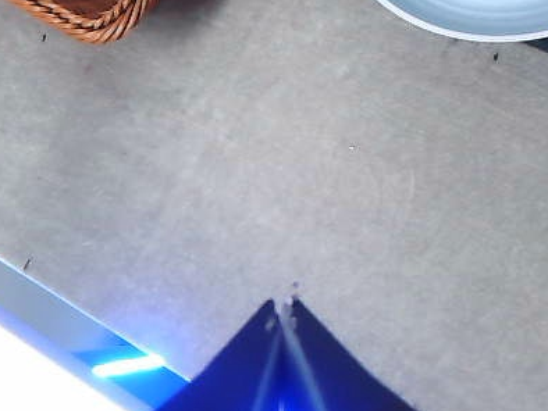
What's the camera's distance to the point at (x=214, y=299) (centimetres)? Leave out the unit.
39.2
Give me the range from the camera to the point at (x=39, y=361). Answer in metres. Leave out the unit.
0.428
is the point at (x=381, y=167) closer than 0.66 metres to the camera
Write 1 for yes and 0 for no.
1
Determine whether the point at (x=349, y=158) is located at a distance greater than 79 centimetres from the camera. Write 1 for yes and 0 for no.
0
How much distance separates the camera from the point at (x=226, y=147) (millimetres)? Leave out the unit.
395
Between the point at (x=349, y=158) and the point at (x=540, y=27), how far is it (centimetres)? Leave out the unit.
12.3
